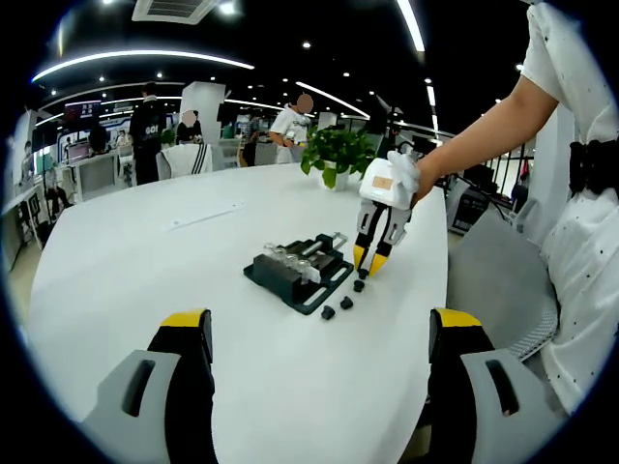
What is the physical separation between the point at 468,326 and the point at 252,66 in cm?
470.9

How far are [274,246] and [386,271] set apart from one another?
0.729ft

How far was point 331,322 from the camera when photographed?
0.822 feet

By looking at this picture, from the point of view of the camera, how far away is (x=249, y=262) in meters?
0.352

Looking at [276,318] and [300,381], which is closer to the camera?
[300,381]

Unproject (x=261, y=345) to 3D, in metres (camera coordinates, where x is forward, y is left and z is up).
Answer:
(0.201, 0.063, -0.141)

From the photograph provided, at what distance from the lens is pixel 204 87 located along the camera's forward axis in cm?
378.7

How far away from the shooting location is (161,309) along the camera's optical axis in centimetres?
20.5

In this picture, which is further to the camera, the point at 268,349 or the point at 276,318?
the point at 276,318

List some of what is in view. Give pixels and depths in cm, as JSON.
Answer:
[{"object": "vise", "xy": [295, 274], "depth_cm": 26.8}, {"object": "potted plant", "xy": [338, 153], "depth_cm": 79.6}]

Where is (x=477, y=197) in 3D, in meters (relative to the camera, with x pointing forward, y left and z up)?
(1.970, -2.037, 0.343)

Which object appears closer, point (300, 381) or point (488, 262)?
point (300, 381)

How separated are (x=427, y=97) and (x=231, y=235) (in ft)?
16.755

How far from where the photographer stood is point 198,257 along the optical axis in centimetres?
33.6

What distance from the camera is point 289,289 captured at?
10.26 inches

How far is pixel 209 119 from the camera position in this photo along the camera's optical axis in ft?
13.992

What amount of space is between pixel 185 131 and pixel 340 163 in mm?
3609

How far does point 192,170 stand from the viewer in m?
1.006
